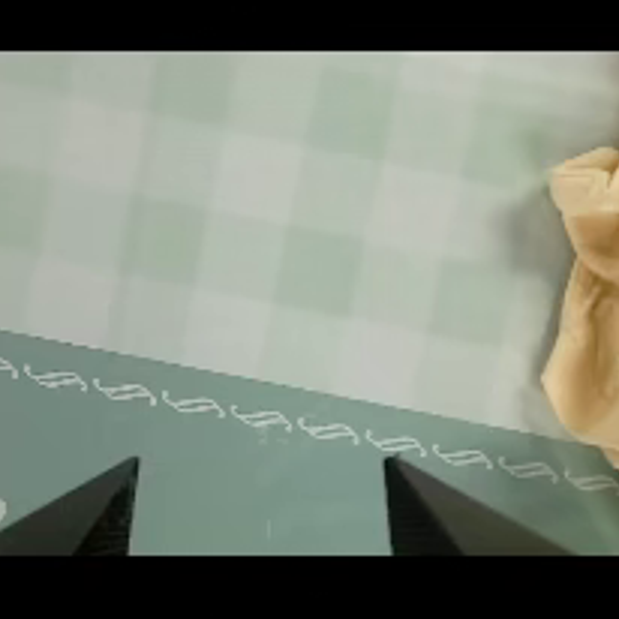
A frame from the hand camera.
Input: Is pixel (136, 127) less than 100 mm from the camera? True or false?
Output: false
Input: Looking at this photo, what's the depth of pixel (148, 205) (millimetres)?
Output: roughly 347 mm
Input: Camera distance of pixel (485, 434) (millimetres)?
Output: roughly 373 mm
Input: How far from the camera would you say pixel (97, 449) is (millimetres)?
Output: roughly 350 mm
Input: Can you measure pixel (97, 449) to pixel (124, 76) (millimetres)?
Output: roughly 190 mm
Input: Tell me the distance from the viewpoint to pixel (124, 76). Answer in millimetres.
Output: roughly 342 mm
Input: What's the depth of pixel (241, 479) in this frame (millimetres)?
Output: roughly 359 mm
